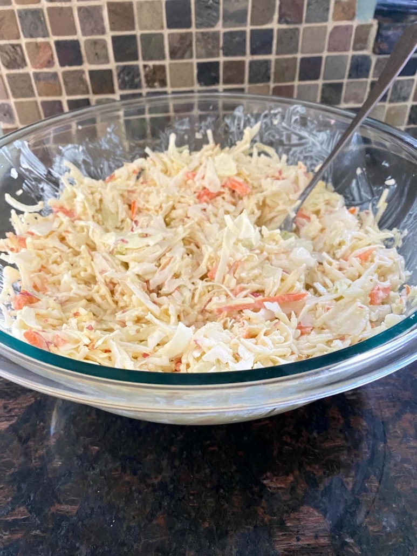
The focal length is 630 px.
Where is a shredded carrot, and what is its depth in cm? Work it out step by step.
Location: (263, 300)
Opposite edges: (216, 311), (306, 294)
Size in pixels = sqrt((306 - 216)**2 + (311 - 294)**2) = 92 px
Actual size ~ 5.3 cm
Depth = focal length * actual size / size in pixels = 630 * 5.3 / 92 = 36.3 cm
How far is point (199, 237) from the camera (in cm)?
41.4
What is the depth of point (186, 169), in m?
0.458
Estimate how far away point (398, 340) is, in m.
0.298
